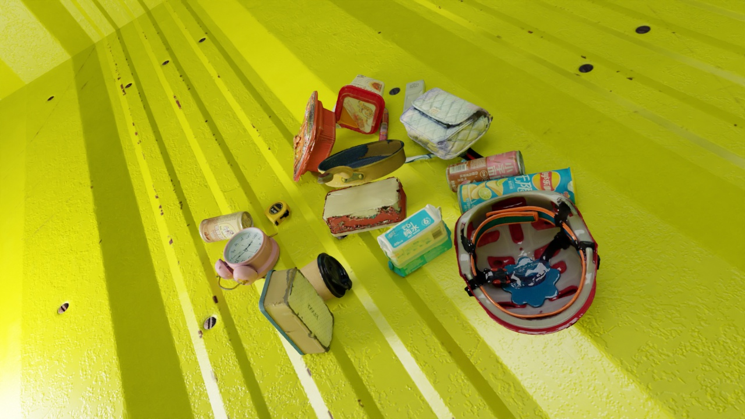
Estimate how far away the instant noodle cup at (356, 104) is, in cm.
132.8
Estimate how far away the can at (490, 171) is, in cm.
105.9
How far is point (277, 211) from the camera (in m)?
1.23
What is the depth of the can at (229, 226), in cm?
125.3
